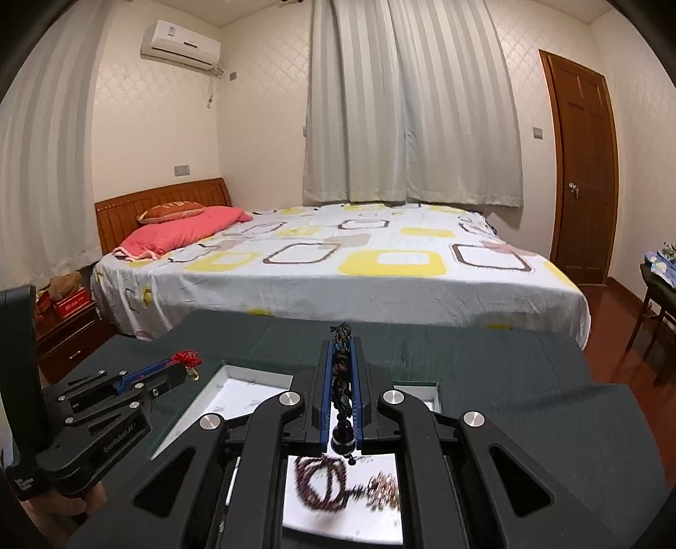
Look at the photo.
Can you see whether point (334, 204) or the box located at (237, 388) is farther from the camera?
Point (334, 204), by depth.

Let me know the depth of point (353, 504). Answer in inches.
Approximately 7.5 in.

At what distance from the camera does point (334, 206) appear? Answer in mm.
It's 1873 mm away.

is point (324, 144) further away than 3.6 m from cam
No

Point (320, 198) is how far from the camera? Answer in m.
Maybe 1.912 m.

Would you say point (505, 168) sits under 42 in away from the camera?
No

